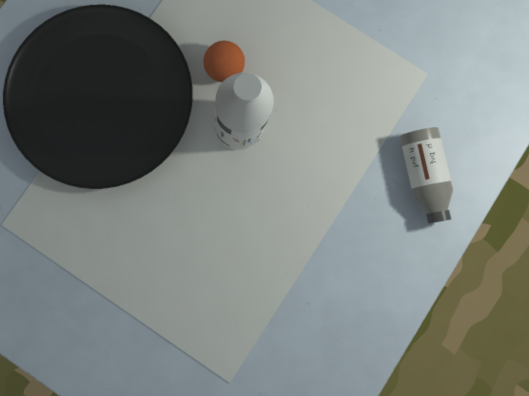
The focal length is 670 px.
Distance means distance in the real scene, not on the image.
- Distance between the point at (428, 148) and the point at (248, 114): 272 mm
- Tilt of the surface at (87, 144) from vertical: 90 degrees
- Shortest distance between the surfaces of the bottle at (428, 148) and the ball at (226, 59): 230 mm
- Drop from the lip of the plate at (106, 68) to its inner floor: 16 mm
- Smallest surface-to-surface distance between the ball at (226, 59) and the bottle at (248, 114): 24 mm
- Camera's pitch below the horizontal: 83 degrees
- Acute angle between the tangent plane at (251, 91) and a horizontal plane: 1 degree
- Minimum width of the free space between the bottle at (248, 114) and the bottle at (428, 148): 183 mm
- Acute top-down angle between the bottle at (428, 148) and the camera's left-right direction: 79 degrees
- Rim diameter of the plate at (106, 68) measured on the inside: 257 mm
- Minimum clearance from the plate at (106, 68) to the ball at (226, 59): 21 mm
